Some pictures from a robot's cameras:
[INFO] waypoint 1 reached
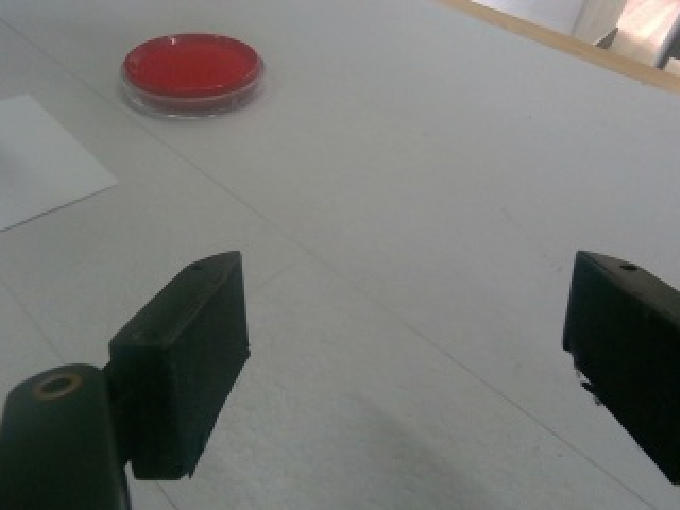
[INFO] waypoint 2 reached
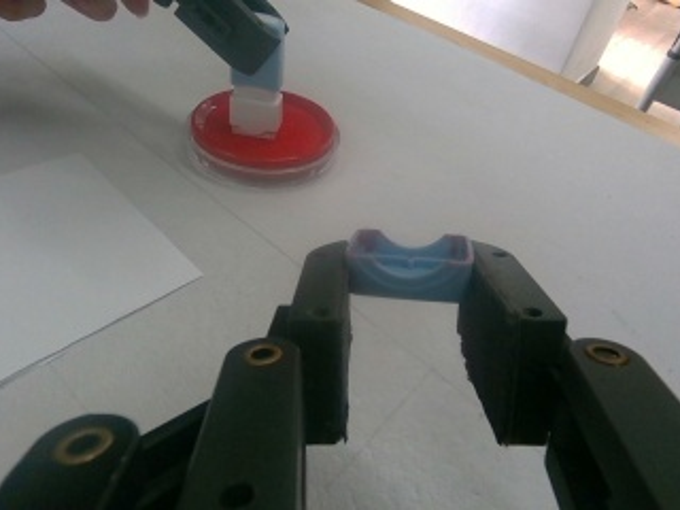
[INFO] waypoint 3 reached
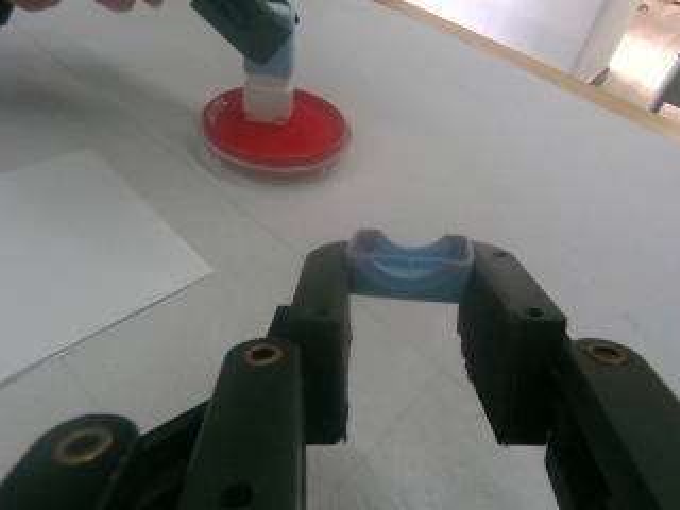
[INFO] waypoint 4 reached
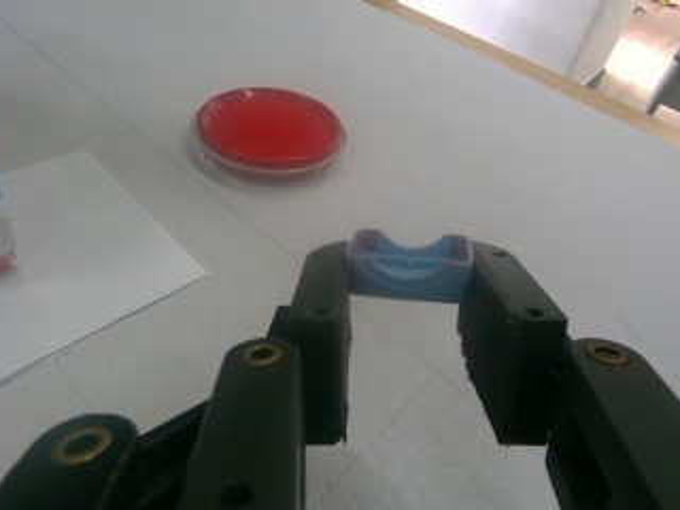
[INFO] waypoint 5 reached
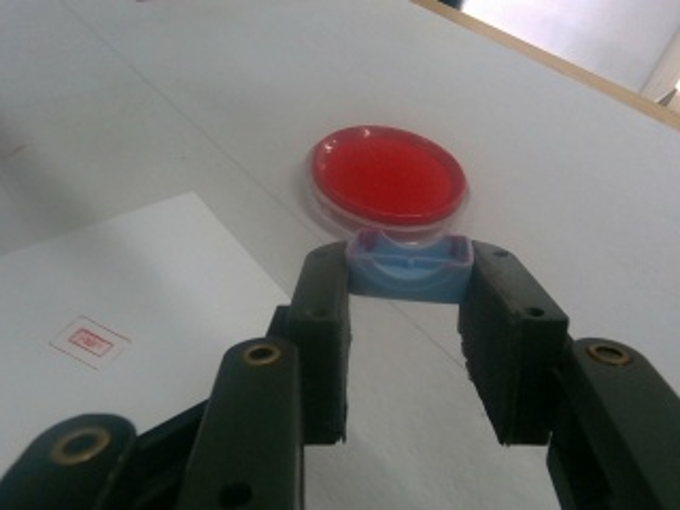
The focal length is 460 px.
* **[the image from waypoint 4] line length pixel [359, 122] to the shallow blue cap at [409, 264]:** 223 millimeters
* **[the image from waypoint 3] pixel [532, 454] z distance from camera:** 150 millimeters
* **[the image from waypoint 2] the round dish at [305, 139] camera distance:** 245 millimeters
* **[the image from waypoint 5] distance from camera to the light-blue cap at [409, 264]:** 82 millimeters
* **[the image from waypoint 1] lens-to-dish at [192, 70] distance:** 269 millimeters
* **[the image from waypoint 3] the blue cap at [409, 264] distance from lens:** 83 millimeters
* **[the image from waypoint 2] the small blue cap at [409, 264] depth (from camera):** 83 millimeters
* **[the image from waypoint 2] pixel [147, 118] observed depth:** 262 millimeters
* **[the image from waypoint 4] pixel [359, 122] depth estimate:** 289 millimeters
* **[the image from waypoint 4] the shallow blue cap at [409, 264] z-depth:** 83 millimeters
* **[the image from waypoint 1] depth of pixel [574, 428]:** 146 millimeters
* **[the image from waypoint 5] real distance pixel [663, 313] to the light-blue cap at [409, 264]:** 175 millimeters
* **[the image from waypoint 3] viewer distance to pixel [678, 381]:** 177 millimeters
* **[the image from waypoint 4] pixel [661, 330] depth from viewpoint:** 198 millimeters
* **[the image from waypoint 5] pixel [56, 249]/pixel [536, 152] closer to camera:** Pixel [56, 249]
